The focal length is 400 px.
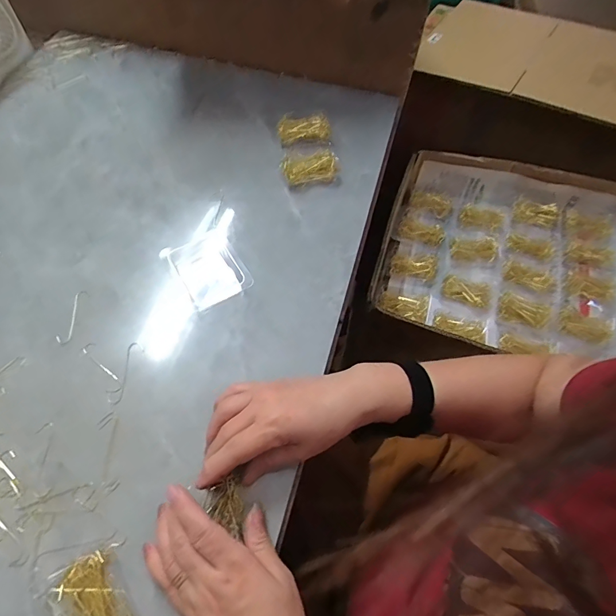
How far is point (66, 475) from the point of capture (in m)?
0.348

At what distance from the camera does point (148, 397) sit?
382mm

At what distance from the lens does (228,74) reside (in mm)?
660

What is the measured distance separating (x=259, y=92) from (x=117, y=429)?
1.792 ft

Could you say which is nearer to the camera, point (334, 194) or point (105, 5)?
point (334, 194)

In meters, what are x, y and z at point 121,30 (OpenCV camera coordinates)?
(-0.325, -0.483, 0.696)

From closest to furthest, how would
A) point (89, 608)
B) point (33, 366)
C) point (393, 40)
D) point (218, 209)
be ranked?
point (89, 608)
point (33, 366)
point (218, 209)
point (393, 40)

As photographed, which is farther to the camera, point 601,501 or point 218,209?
point 218,209

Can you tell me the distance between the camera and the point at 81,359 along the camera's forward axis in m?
0.398

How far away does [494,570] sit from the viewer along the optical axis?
0.248 m

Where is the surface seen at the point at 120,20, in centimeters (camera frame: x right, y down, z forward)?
(-32.0, -49.1, 68.4)

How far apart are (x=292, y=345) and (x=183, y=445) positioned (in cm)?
14.1

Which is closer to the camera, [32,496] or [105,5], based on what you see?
[32,496]

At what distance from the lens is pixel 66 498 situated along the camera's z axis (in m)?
0.339

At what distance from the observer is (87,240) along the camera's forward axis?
473 millimetres

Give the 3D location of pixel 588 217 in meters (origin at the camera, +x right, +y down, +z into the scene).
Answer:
(0.474, -0.153, 0.676)

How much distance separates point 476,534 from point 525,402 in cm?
14.0

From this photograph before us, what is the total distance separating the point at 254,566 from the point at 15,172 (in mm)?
555

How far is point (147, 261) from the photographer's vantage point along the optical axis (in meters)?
0.459

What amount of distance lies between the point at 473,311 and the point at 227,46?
0.592 meters

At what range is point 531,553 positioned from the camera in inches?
9.24

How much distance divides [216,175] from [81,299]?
0.232 meters

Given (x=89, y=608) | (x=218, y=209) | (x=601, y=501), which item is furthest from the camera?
(x=218, y=209)
